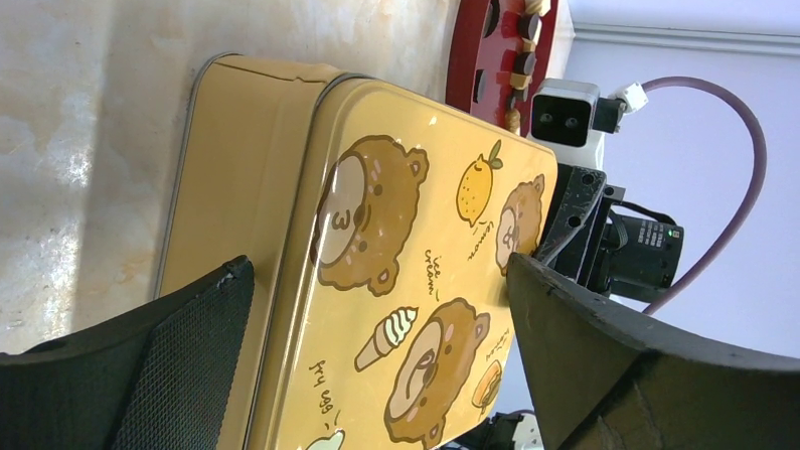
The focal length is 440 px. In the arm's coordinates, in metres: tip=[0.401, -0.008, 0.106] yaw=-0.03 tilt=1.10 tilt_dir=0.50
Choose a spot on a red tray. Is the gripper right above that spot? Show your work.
Red tray: at (472, 61)
Where the gripper would land: (344, 253)
Error right in the image ≈ 0.252 m
Error up in the image ≈ 0.048 m
Image right, in the arm's axes = (cos(yaw), sin(yaw)) = (cos(-0.03), sin(-0.03)) = (1.000, -0.030)
Image up, in the arm's axes = (-sin(yaw), cos(yaw)) = (0.030, 1.000)
Move = error right × image right + error up × image up = 0.252 × (1.000, -0.030) + 0.048 × (0.030, 1.000) = (0.253, 0.040) m
Target = tip + move = (0.401, -0.008) + (0.253, 0.040) = (0.654, 0.032) m
Length of the move = √(0.253² + 0.040²) = 0.256 m
Lined up (within 0.02 m)? 0.256 ≥ 0.02, so no
